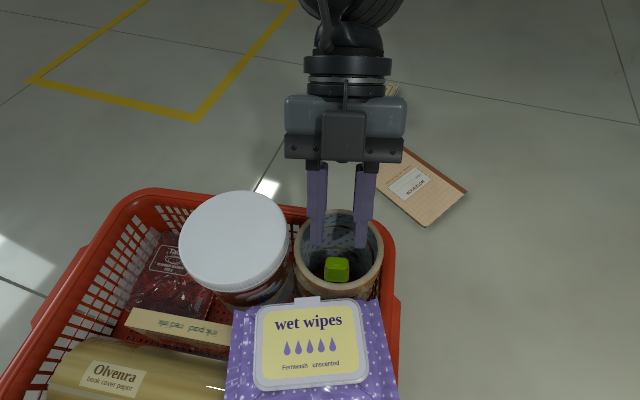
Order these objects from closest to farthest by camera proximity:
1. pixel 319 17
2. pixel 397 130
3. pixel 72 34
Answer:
1. pixel 319 17
2. pixel 397 130
3. pixel 72 34

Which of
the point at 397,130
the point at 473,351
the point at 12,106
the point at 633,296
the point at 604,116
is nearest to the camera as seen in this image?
the point at 397,130

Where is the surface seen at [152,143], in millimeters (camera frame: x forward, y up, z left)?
(584, 103, 305)

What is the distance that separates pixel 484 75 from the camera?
2.217 ft

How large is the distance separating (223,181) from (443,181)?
35.5 cm

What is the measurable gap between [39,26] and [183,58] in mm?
464

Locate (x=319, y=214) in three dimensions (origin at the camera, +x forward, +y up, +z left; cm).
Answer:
(28.9, -1.3, 0.0)

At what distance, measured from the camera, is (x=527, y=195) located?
1.625 ft

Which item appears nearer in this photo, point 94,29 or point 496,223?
point 496,223

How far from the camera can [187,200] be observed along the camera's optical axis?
0.397 metres

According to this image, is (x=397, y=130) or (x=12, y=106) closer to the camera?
(x=397, y=130)

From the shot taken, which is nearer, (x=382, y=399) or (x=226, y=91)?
(x=382, y=399)

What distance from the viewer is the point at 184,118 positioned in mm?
622

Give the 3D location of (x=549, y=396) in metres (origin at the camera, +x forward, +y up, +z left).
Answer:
(0.343, -0.211, -0.246)

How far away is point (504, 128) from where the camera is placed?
582mm

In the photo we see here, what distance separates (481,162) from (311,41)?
49.3 centimetres

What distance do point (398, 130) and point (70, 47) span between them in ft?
3.024

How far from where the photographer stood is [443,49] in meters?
0.737

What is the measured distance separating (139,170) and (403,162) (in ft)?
1.468

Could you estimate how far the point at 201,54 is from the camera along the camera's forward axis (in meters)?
0.753

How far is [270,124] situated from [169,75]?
0.291 meters

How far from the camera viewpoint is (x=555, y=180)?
510mm

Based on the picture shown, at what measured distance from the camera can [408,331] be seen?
1.264 feet
